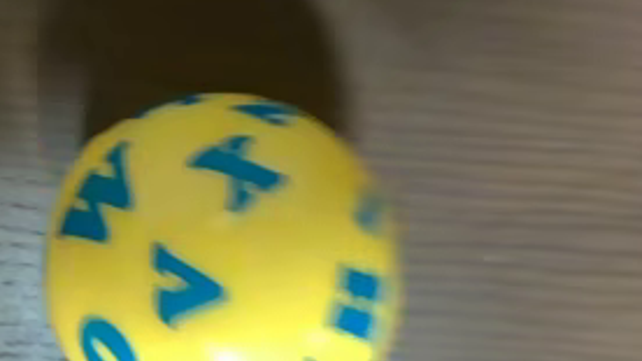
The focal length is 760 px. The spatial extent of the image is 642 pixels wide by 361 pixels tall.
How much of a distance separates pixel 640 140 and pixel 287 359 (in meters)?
0.115

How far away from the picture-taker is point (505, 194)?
187 mm

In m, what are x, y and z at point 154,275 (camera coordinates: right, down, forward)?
(-0.025, 0.014, 0.111)

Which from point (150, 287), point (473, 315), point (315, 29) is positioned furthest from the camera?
point (473, 315)

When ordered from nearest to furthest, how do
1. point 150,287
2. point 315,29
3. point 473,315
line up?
point 150,287
point 315,29
point 473,315

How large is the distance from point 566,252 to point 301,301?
100 mm

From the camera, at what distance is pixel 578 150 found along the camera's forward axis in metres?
0.189

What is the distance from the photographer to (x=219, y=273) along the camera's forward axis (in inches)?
4.38

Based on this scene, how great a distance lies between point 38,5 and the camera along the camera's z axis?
155mm

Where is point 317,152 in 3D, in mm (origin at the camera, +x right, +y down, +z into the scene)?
(-1, -4, 125)

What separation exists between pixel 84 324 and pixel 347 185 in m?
0.048

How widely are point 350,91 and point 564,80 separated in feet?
0.160

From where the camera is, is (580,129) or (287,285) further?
(580,129)

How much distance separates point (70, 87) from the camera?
0.160 metres

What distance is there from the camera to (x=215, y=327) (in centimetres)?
11.2

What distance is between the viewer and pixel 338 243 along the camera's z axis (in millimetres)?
119

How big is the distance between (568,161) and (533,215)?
0.047ft

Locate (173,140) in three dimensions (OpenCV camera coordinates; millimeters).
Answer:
(-24, -6, 119)

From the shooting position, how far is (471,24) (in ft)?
0.579

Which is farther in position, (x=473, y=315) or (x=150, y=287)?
(x=473, y=315)

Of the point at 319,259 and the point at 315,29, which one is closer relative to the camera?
the point at 319,259

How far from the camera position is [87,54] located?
0.159m

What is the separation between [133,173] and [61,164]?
0.179 ft
